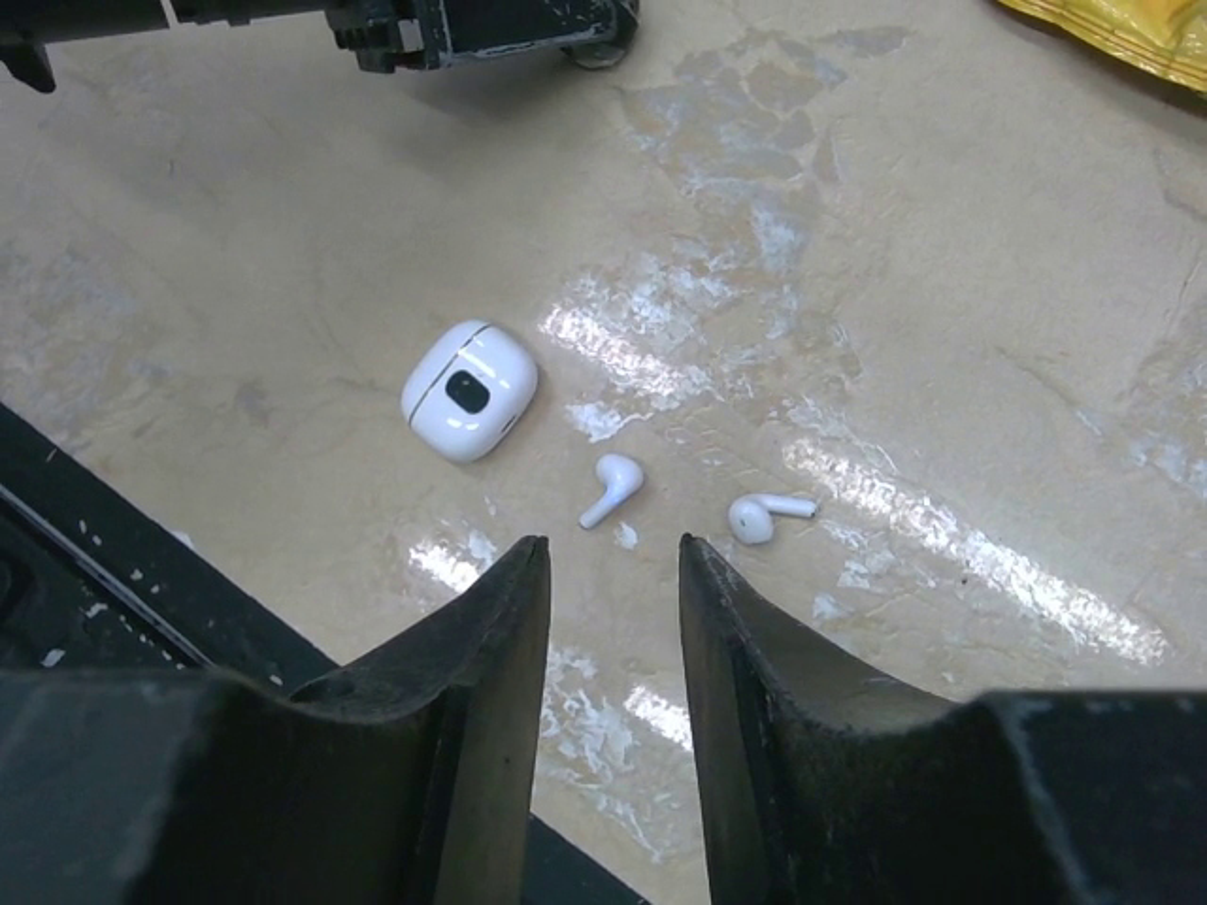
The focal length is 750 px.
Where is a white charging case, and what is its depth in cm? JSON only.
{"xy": [472, 387], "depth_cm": 28.4}
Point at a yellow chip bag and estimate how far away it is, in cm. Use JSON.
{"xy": [1158, 36], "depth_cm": 24.7}
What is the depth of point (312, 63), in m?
0.36
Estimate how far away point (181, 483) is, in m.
0.33
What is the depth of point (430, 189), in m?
0.33
